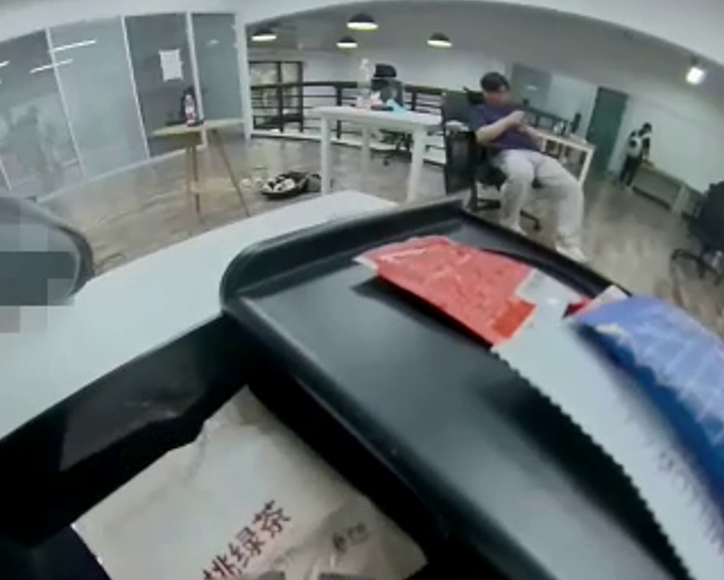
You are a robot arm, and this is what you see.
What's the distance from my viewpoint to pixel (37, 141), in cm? About 317.0 cm.
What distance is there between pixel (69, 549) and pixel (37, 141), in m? Approximately 5.261 m.
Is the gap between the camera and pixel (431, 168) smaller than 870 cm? Yep.
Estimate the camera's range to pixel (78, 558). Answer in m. About 0.073 m.
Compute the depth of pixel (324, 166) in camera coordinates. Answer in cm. 266.6 cm from the camera.
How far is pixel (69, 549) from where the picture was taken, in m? 0.074 m or so.
